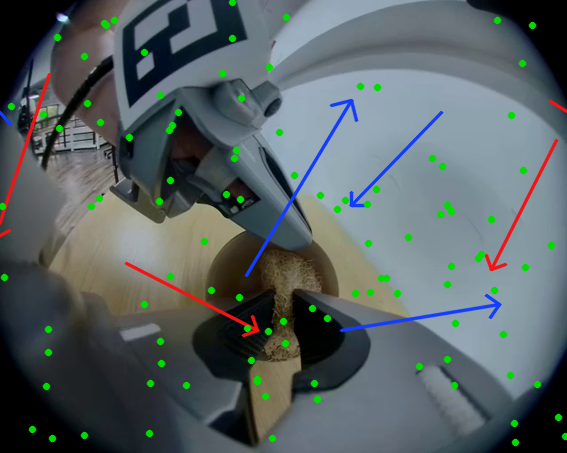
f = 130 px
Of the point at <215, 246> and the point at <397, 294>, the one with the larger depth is the point at <397, 294>.
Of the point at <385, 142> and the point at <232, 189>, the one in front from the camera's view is the point at <232, 189>.
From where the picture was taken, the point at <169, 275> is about 117 mm away.
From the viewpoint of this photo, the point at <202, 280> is 132 mm away.
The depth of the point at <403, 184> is 251 mm.
